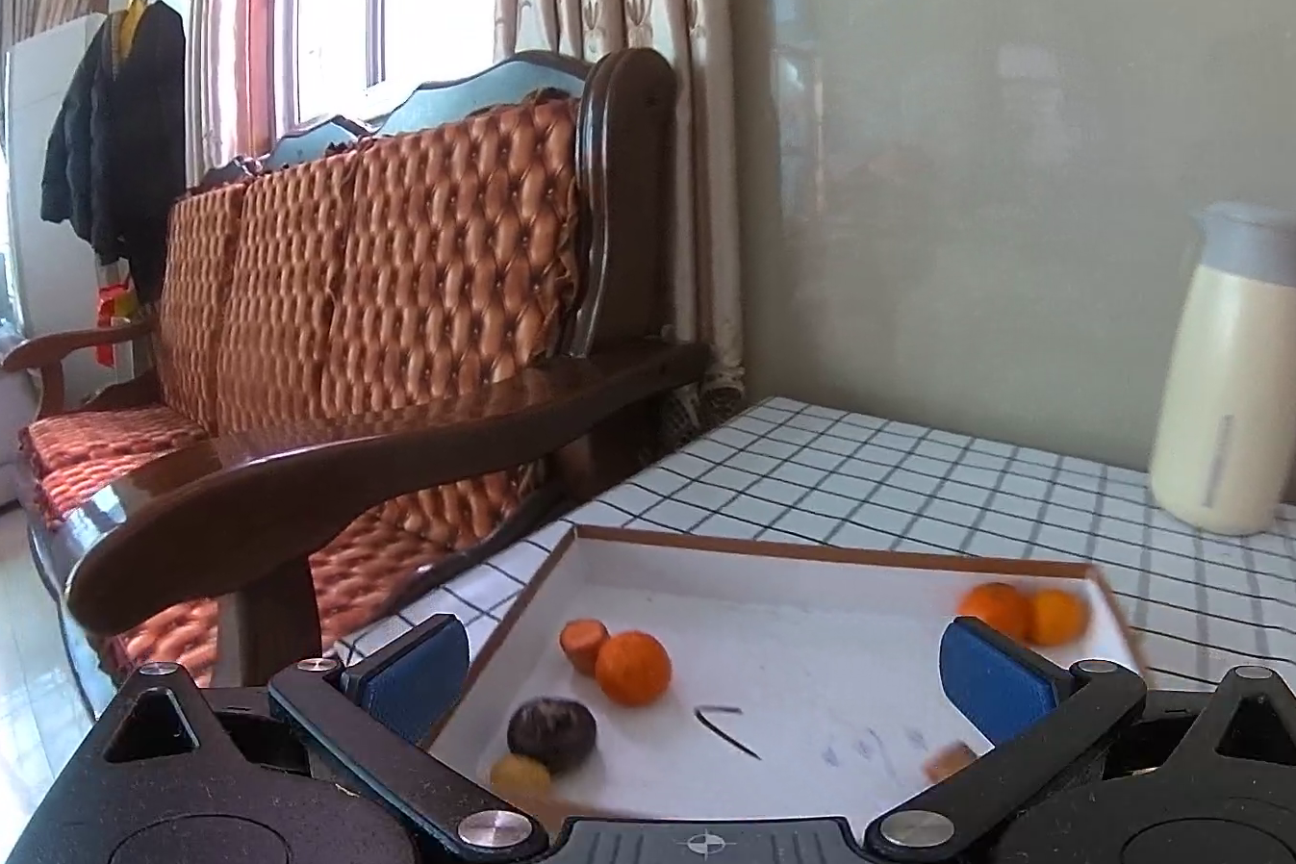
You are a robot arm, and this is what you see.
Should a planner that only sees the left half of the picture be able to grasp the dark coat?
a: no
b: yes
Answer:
b
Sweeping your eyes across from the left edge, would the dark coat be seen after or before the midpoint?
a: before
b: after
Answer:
a
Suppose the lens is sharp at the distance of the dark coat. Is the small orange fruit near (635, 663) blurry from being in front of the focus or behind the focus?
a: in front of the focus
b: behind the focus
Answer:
a
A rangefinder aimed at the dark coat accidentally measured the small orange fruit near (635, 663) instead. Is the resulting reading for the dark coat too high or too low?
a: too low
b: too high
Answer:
a
